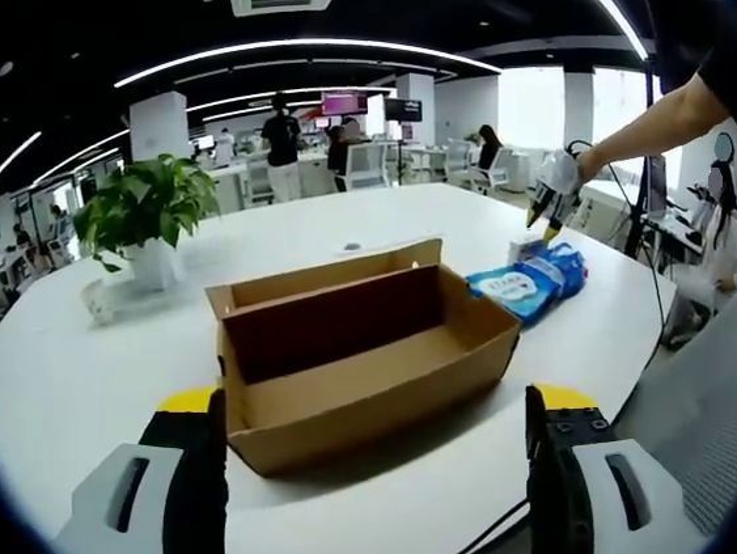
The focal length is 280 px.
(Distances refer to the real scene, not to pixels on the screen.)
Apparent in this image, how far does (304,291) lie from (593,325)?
0.496 metres

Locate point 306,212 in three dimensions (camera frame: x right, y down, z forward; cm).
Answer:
(-21.6, -22.3, 93.5)

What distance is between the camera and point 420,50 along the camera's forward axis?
3664mm

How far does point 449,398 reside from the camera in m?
0.245

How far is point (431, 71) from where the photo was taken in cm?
538.7

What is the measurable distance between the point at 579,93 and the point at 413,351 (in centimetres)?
565.3

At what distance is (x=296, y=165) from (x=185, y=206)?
2462 millimetres

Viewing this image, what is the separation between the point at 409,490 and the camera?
190 mm

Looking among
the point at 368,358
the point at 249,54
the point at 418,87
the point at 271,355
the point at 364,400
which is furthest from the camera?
the point at 418,87

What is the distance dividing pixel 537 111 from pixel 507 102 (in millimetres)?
801

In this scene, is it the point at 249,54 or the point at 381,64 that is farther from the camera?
the point at 381,64

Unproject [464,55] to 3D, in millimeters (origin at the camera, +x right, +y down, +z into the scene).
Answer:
(1917, -4516, 4060)

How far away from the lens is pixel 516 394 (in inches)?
10.53

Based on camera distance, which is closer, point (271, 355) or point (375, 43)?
point (271, 355)

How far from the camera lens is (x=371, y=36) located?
3372mm

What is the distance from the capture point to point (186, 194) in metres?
0.497

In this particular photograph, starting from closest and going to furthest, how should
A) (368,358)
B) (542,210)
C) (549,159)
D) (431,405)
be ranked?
(431,405)
(368,358)
(549,159)
(542,210)

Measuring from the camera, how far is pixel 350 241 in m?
0.681

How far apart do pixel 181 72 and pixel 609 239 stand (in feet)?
21.854

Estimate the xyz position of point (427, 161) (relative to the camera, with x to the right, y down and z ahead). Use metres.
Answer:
(0.986, -1.940, 4.314)

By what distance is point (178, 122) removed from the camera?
3744 mm

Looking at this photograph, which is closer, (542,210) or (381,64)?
(542,210)

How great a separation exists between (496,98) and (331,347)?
21.376 feet
